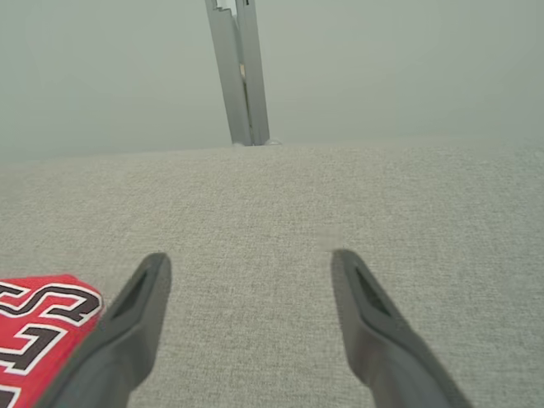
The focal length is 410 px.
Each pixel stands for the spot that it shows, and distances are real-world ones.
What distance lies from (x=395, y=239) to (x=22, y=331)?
0.735 ft

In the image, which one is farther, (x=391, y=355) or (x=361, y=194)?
(x=361, y=194)

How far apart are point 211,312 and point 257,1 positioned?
1.806 feet

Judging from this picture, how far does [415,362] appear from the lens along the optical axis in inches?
2.92

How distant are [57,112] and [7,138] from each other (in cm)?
15.0

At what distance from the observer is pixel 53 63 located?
0.723 metres

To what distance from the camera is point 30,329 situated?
0.633 ft

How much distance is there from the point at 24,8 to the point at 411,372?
2.725ft

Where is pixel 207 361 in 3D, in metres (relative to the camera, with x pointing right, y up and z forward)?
(-0.033, -0.082, 0.206)

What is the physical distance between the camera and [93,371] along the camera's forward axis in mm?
69

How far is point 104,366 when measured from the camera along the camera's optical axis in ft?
0.231

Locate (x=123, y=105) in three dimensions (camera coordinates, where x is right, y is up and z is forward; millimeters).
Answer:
(-278, 185, 755)

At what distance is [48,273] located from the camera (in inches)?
10.99

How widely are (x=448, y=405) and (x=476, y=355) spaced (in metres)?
0.154

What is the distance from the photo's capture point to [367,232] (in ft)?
0.918

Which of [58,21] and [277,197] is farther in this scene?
[58,21]

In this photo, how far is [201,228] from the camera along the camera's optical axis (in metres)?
0.304

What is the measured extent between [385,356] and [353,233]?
0.674ft

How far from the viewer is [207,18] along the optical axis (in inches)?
25.87

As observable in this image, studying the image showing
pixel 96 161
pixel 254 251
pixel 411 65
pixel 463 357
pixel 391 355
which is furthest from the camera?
pixel 411 65

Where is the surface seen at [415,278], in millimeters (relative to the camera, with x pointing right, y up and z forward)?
(83, -43, 241)

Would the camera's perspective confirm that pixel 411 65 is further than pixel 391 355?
Yes

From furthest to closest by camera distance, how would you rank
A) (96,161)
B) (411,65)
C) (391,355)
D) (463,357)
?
(411,65)
(96,161)
(463,357)
(391,355)
